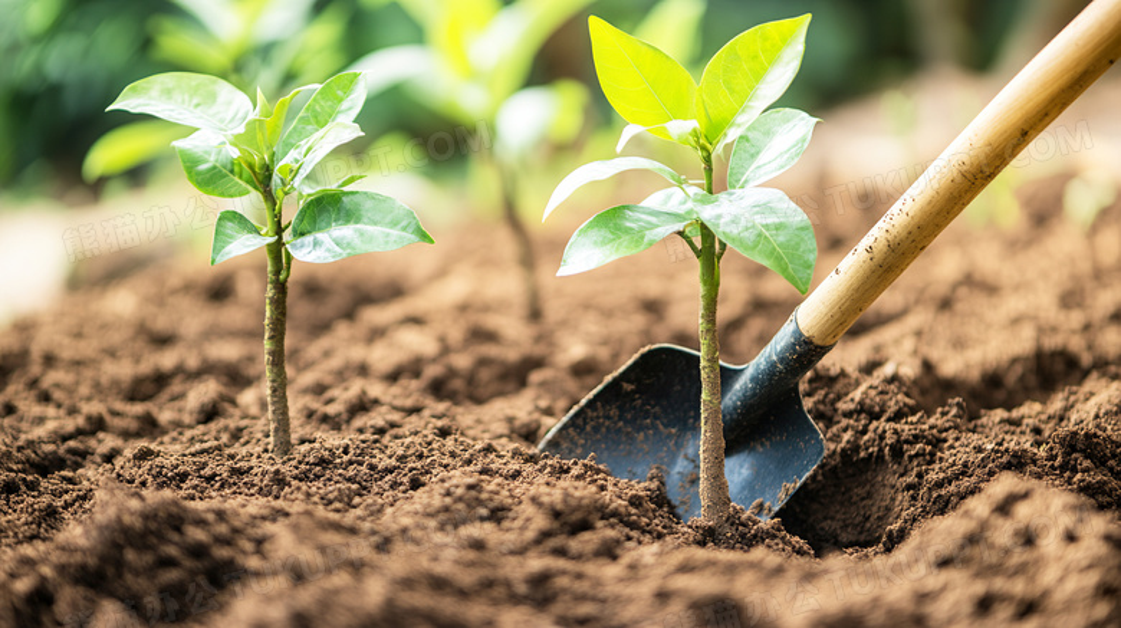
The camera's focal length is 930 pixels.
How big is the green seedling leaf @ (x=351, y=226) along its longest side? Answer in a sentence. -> The length of the green seedling leaf @ (x=351, y=226) is about 0.072 m.
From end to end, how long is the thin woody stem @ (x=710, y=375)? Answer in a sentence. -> The longest visible dimension of the thin woody stem @ (x=710, y=375) is 0.218 m.
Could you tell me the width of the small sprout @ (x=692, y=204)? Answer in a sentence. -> In reality, the small sprout @ (x=692, y=204) is 0.131 m wide.
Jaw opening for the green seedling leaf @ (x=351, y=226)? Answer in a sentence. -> The width across the green seedling leaf @ (x=351, y=226) works out to 0.035 m.
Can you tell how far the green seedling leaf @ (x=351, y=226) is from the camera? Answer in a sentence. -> Looking through the camera, the green seedling leaf @ (x=351, y=226) is about 0.512 m away.
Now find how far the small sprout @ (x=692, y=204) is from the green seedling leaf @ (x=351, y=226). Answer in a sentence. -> The vector from the green seedling leaf @ (x=351, y=226) to the small sprout @ (x=692, y=204) has a length of 0.187 m.
